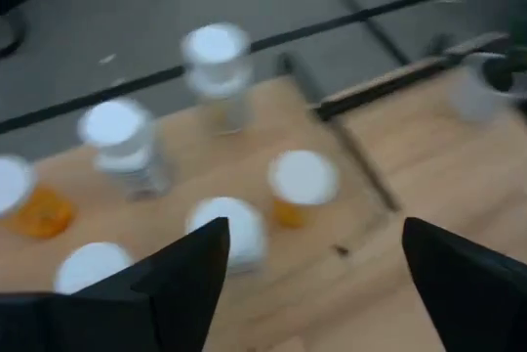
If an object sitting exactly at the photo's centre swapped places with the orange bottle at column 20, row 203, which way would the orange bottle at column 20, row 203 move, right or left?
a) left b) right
b

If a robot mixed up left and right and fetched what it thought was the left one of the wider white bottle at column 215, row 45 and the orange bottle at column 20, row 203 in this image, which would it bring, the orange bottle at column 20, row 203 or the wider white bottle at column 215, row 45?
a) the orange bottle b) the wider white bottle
b

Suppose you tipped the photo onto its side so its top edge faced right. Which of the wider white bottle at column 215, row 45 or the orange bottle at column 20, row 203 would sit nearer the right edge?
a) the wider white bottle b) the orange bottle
a

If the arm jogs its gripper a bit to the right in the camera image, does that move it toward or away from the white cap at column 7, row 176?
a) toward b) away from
b

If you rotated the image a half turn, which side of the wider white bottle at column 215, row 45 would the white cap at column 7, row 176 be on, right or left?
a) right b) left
a

